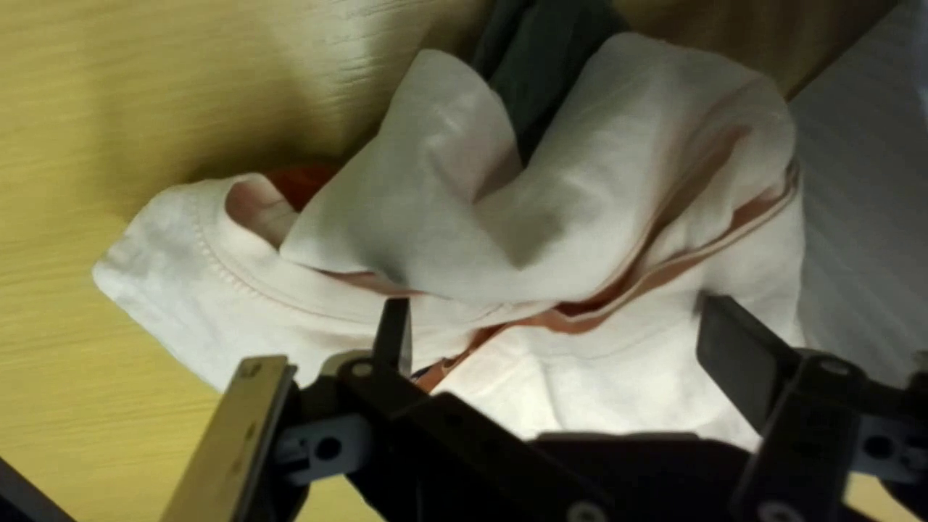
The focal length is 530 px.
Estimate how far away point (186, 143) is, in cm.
22.2
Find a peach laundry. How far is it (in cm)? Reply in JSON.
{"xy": [449, 239], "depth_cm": 14.9}
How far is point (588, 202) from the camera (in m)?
0.148
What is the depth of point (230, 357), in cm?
19.8
